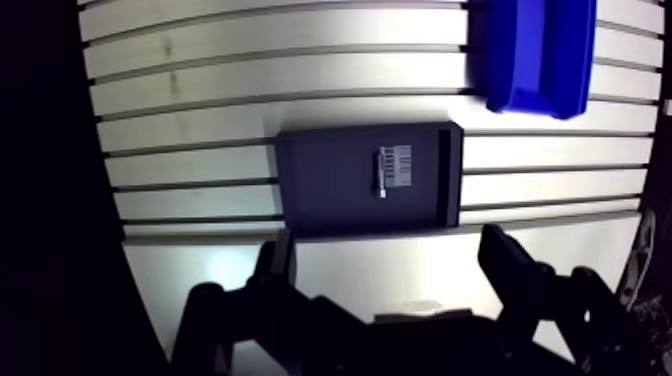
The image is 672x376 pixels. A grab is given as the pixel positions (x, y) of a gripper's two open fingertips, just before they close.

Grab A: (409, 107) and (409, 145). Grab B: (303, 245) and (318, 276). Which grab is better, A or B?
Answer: A

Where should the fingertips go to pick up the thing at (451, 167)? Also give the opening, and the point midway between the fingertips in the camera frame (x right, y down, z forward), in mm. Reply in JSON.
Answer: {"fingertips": [[386, 113], [390, 140]], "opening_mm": 32, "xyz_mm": [75, -72, 421]}

